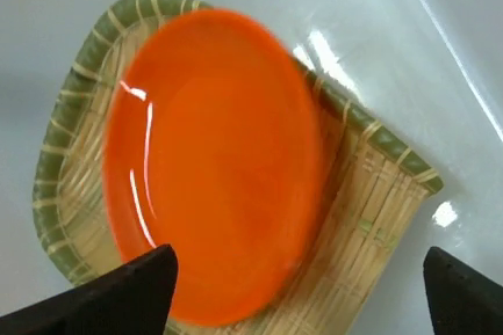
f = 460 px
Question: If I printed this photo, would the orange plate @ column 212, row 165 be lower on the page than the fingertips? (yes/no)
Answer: no

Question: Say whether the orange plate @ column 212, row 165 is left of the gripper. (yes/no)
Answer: yes

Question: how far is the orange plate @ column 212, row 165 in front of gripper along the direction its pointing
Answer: 77 millimeters

